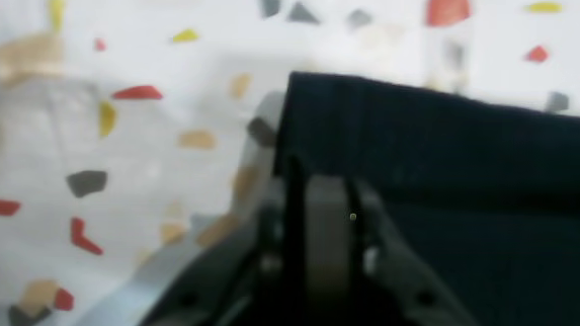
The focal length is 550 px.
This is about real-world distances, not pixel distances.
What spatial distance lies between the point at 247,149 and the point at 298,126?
1.6 centimetres

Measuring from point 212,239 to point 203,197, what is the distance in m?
0.01

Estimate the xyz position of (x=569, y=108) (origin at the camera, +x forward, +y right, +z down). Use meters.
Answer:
(0.170, 0.086, -0.016)

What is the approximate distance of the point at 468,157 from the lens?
6.16 inches

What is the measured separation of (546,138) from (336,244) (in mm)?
94

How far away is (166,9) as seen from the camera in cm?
16.5

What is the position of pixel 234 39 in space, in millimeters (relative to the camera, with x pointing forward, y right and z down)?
(166, -16, -34)

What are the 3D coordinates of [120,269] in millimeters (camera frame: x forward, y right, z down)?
(158, -49, 31)

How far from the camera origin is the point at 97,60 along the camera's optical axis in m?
0.16

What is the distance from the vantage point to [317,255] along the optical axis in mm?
98

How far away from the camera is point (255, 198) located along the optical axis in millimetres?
162

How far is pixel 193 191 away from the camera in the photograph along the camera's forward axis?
0.529 ft

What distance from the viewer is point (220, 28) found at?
0.17 meters

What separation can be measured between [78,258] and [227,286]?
8.5 cm

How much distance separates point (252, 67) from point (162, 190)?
4.4 centimetres

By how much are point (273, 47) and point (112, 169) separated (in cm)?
5.8

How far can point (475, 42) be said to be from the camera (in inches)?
6.76

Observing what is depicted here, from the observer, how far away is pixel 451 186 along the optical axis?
0.514 feet
